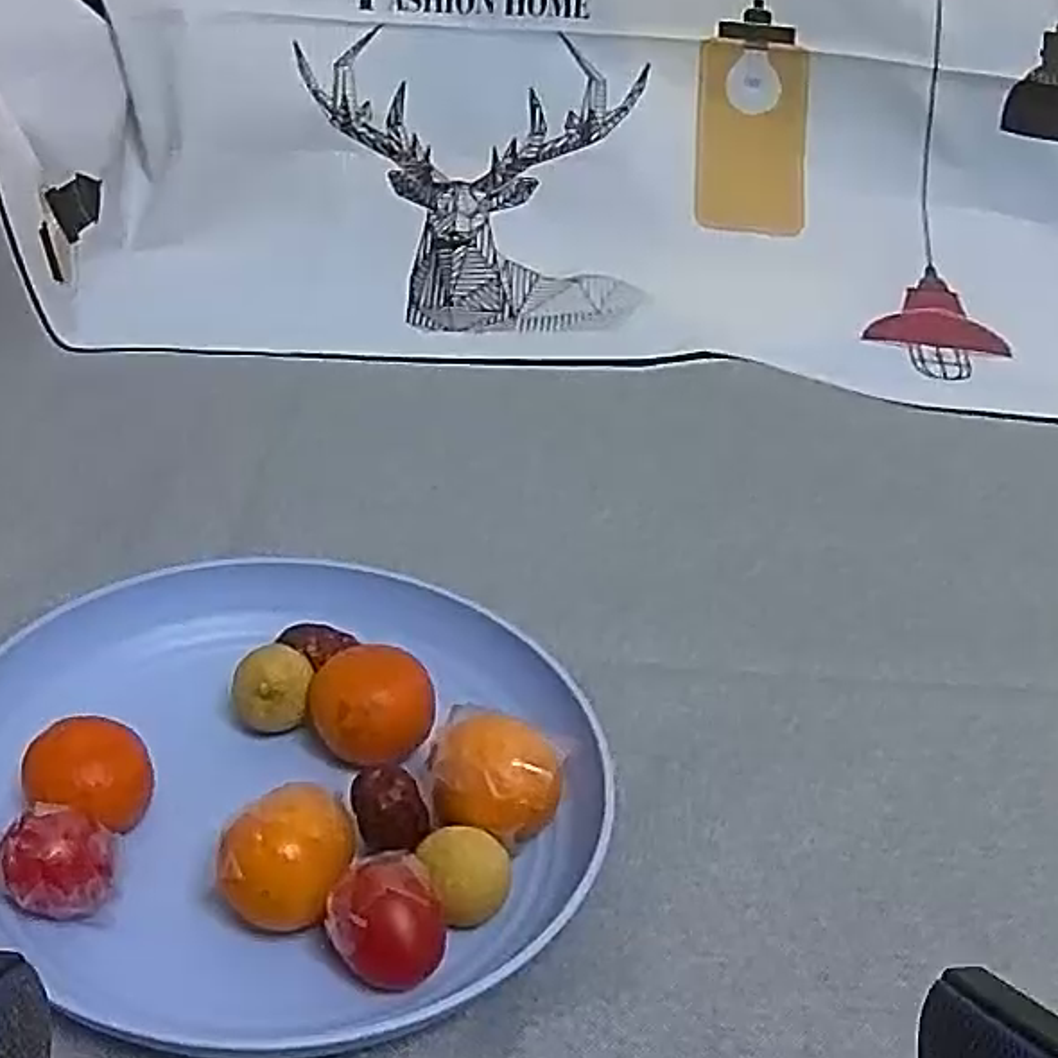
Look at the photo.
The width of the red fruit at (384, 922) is 1 in.
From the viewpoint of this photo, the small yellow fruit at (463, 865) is 14 in away.
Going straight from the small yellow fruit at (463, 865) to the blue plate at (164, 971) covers 3 in.
